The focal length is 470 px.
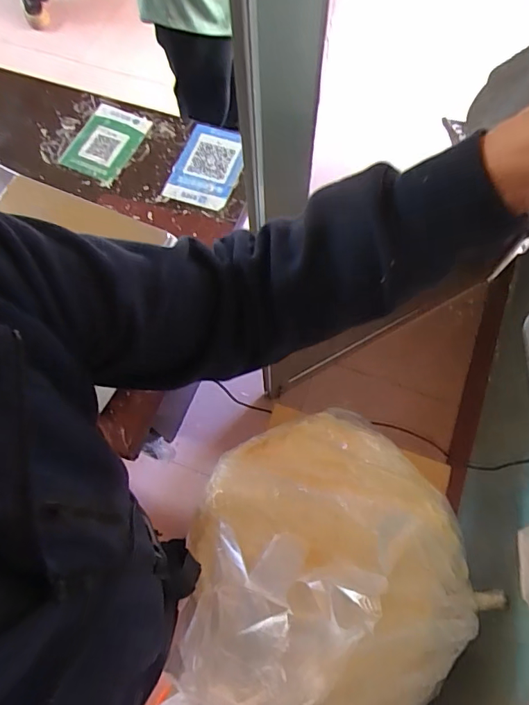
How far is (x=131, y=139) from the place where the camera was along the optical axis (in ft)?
3.21

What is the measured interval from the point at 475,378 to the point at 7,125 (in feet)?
4.59

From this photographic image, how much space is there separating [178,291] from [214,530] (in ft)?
2.11

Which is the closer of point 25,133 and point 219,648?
point 219,648

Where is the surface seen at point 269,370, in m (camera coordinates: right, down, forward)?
(0.016, 0.056, 1.485)

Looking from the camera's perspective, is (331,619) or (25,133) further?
(25,133)

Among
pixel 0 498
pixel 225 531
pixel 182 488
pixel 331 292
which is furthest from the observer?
pixel 182 488

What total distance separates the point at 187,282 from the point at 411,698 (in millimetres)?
829

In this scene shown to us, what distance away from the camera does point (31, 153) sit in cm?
95.6

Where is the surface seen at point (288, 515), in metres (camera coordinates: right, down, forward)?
(0.044, 0.302, 0.871)

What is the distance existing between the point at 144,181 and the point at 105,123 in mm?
181

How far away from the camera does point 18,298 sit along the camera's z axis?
244 millimetres

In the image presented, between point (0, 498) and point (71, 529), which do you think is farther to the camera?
point (71, 529)

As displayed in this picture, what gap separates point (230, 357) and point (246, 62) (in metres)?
0.40

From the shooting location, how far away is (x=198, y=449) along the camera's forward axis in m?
1.48

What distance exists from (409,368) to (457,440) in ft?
0.93

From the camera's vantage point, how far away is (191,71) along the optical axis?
52.27 inches

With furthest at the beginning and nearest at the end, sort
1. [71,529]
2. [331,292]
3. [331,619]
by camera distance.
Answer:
[331,619], [331,292], [71,529]

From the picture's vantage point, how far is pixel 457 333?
1.51m

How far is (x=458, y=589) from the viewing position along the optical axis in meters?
0.82

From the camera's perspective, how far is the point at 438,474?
985 millimetres

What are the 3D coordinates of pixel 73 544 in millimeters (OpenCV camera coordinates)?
(-111, 111, 272)

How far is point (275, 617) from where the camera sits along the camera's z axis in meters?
0.72
